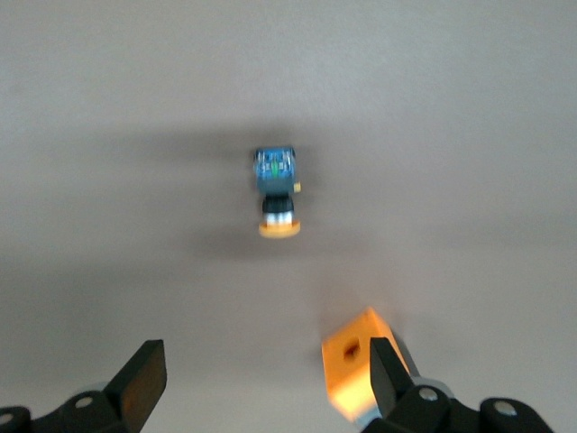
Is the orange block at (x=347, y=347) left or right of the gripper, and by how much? right by 69 millimeters
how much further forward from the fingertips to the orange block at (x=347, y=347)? 171 millimeters
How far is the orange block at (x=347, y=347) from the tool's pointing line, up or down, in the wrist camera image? down by 89 millimeters
